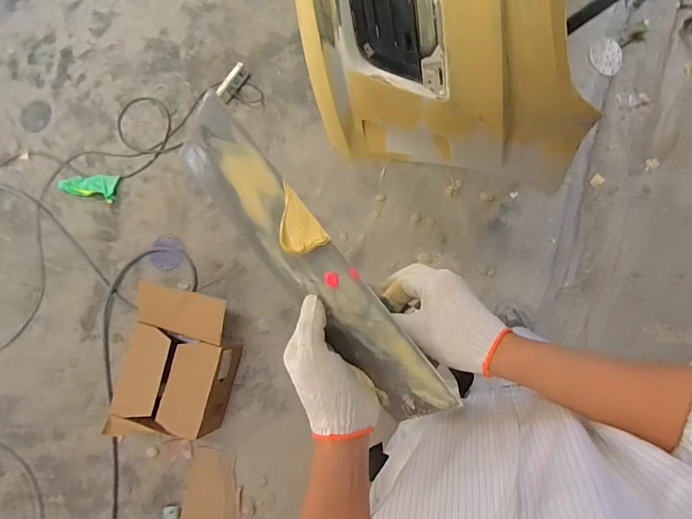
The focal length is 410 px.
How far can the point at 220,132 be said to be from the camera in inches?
14.13

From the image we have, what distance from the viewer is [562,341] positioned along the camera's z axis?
1315mm

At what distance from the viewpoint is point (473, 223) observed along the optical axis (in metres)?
1.45

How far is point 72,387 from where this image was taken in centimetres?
163.5

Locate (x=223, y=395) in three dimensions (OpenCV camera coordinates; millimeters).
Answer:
(-416, 472, 1469)

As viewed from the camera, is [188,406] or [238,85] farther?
[238,85]

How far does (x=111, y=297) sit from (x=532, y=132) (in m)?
1.61

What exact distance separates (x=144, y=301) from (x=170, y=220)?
41.3 centimetres

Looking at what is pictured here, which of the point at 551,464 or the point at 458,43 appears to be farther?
the point at 458,43

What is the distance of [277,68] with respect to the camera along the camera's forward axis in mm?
1739

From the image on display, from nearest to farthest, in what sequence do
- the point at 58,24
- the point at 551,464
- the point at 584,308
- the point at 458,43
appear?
the point at 551,464 < the point at 458,43 < the point at 584,308 < the point at 58,24

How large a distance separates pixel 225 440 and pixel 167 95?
1349mm

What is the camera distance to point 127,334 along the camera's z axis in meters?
1.67

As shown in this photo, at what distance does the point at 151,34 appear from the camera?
6.130ft

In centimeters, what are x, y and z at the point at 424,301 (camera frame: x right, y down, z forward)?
(7.7, 4.1, 38.3)

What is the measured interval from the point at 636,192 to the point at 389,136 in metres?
1.15

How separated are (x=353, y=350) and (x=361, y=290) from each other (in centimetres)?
7.9

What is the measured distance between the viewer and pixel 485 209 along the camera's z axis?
1436 mm

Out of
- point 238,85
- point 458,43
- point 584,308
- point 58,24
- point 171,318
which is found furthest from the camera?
point 58,24

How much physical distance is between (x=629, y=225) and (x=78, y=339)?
82.56 inches

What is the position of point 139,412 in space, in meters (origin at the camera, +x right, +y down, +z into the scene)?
(-0.661, 0.499, 1.410)

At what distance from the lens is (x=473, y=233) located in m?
1.45

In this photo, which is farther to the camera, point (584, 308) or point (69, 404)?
point (69, 404)
